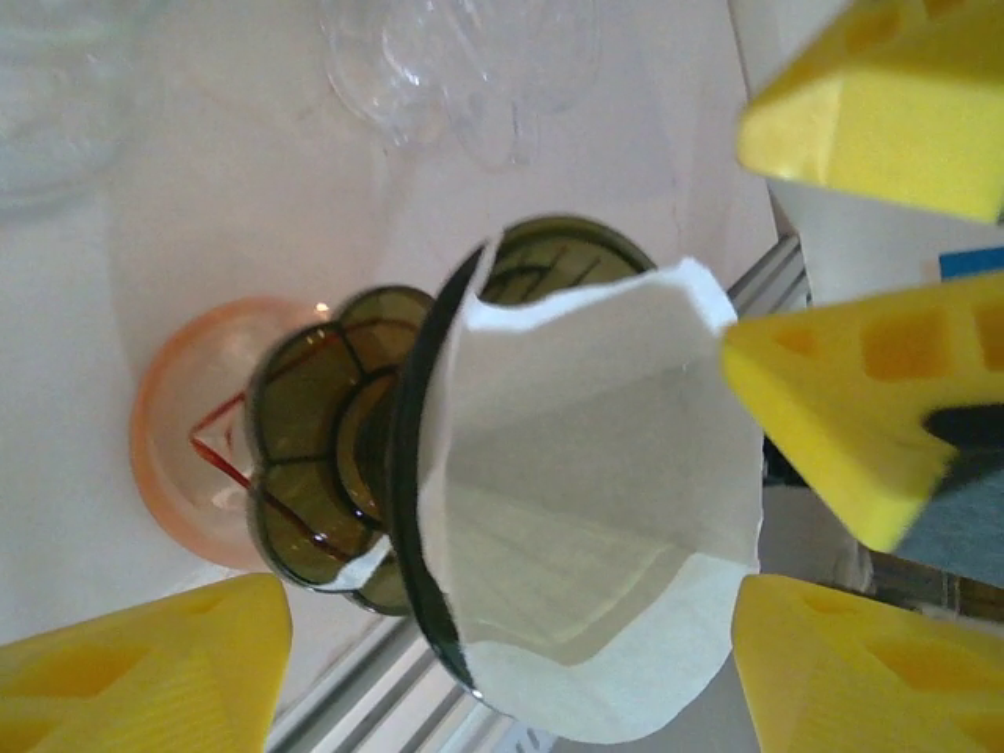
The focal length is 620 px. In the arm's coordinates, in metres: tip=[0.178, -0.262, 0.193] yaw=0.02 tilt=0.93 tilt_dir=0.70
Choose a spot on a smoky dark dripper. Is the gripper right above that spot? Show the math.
Smoky dark dripper: at (338, 455)
Spot straight below the gripper: (453, 589)
Offset right in the picture ≈ 0.021 m (measured in the arm's xy plane; from this camera angle, the point appears left of the landing spot)
Offset up in the picture ≈ 0.020 m
Picture right, in the arm's axes = (cos(yaw), sin(yaw)) = (cos(0.02), sin(0.02)) = (1.000, 0.020)
Picture up, in the arm's axes = (-sin(yaw), cos(yaw)) = (-0.020, 1.000)
Move = offset right × picture right + offset up × picture up = 0.021 × (1.000, 0.020) + 0.020 × (-0.020, 1.000) = (0.021, 0.020) m
New position = tip + move = (0.178, -0.262) + (0.021, 0.020) = (0.199, -0.242) m
Length of the move = √(0.021² + 0.020²) = 0.029 m
Lined up (within 0.02 m)? 0.029 ≥ 0.02, so no
